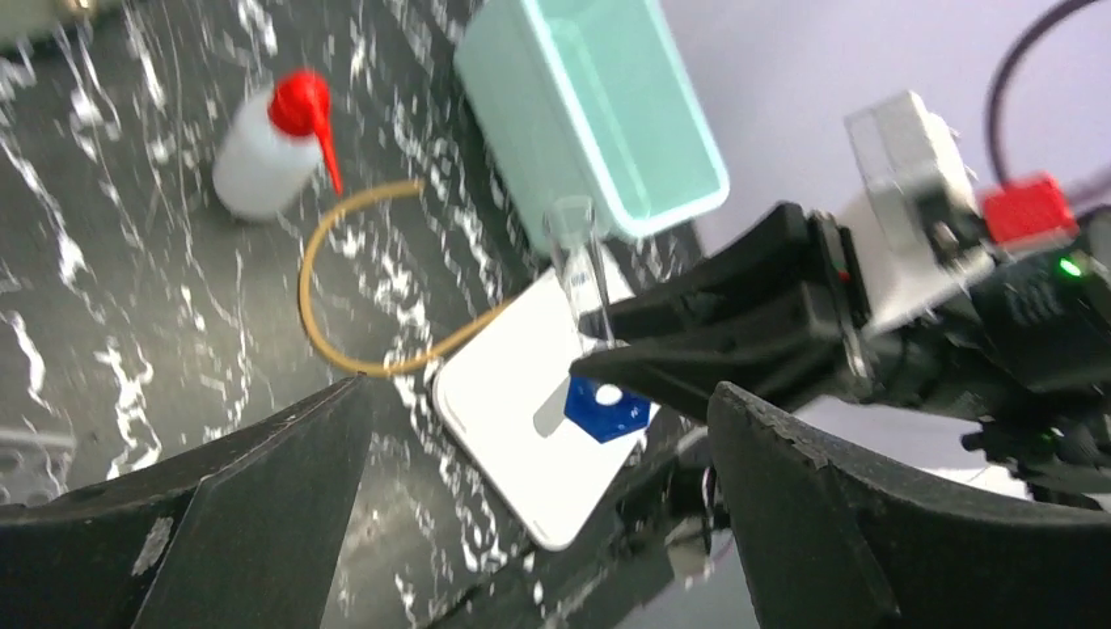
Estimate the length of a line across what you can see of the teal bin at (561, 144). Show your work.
Physical size ~ 23.8 cm
Opposite edges: (490, 150), (684, 71)
Size in the image = sqrt((684 - 490)**2 + (150 - 71)**2) = 209 px
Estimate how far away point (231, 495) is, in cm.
8.2
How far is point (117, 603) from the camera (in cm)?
6.1
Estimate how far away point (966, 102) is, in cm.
61.6
